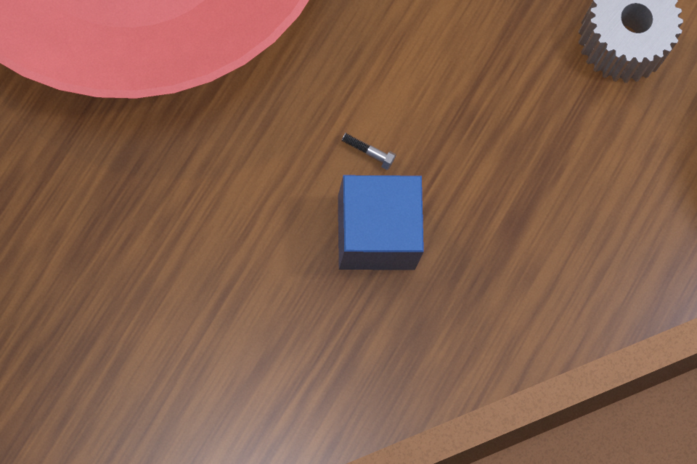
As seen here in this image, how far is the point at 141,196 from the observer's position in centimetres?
64.6

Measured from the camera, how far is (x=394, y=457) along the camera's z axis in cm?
55.2

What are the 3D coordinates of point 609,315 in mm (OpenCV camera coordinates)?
(97, 31, 648)

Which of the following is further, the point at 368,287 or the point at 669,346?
the point at 368,287

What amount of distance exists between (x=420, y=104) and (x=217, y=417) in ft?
0.466

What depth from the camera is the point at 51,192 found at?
64.3cm

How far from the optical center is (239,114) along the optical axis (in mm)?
657

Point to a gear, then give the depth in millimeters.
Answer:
[626,45], 651 millimeters

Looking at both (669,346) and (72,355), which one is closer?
(669,346)

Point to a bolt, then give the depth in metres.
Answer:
[371, 151], 0.652 metres

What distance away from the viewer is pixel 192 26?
656 mm

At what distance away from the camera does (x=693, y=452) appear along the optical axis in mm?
634

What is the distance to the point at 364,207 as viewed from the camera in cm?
62.2

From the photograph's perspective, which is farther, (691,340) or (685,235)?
(685,235)

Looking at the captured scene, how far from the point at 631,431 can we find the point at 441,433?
108mm

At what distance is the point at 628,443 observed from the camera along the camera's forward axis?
633 millimetres

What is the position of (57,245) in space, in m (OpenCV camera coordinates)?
(-0.106, 0.005, 0.638)

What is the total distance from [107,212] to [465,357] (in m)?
0.142

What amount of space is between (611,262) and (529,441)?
0.076 m
